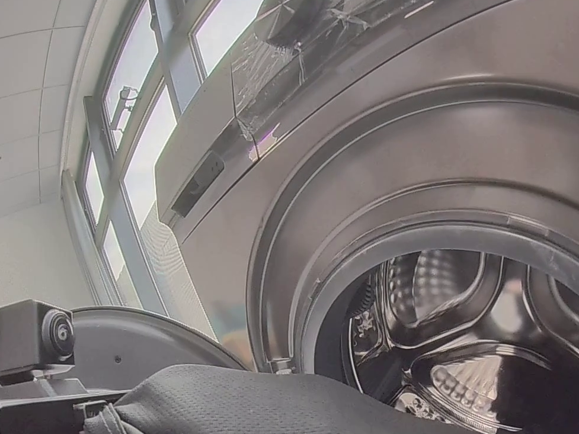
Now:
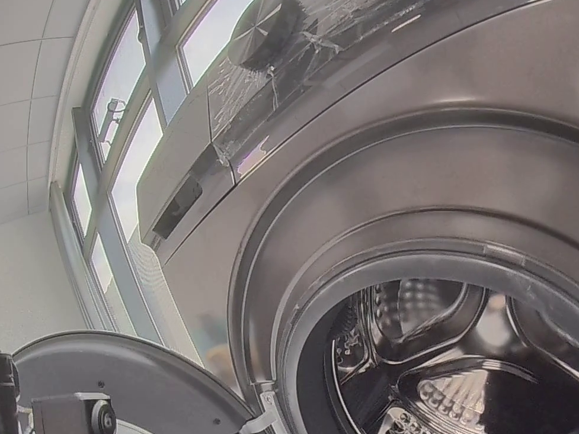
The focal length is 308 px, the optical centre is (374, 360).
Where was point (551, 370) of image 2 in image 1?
[566, 357]
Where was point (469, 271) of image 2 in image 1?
[493, 242]
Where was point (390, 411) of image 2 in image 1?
[403, 396]
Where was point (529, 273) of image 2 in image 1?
[552, 243]
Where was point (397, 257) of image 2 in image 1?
[421, 228]
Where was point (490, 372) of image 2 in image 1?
[504, 358]
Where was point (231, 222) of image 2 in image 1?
[252, 197]
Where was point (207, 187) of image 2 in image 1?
[228, 164]
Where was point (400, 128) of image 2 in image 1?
[426, 102]
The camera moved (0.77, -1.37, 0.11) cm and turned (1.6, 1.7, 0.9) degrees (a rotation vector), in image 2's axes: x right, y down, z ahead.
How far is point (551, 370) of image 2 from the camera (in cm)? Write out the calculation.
Match in image 1: (566, 357)
Lens distortion: too large to triangulate
Depth ≈ 44.6 cm
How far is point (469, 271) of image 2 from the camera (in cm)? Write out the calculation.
Match in image 1: (493, 242)
Lens distortion: too large to triangulate
Depth ≈ 16.1 cm
